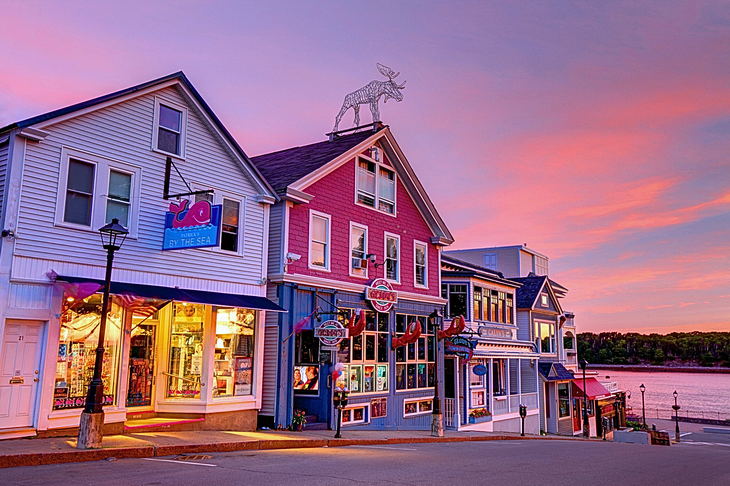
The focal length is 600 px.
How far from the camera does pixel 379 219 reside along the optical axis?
81.6ft

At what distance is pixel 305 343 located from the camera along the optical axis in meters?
20.6

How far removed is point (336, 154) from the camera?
22814 mm

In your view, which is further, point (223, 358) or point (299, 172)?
point (299, 172)

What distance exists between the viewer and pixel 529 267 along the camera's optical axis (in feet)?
156

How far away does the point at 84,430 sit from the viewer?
40.0 ft

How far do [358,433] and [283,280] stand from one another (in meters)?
5.83

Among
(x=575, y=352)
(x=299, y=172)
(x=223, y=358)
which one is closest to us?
(x=223, y=358)

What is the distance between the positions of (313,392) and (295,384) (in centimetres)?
76

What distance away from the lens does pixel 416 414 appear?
25.8 metres

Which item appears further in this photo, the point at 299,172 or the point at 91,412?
the point at 299,172

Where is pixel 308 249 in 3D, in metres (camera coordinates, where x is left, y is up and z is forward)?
(1.96, -0.24, 20.93)

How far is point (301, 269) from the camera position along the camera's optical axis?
20536 mm

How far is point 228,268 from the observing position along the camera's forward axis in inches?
727

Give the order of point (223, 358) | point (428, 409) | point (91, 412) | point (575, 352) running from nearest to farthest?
point (91, 412)
point (223, 358)
point (428, 409)
point (575, 352)

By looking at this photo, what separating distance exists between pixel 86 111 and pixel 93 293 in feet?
15.5

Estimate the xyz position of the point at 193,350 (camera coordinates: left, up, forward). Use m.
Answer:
(5.12, -3.21, 17.84)

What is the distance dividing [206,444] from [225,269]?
582 centimetres

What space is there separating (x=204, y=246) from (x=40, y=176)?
4066 mm

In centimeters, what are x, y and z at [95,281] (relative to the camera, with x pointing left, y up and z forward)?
(661, -94, 1468)

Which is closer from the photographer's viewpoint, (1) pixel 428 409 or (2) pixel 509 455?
(2) pixel 509 455

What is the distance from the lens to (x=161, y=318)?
17.9 meters

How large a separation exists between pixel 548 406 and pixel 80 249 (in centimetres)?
3459
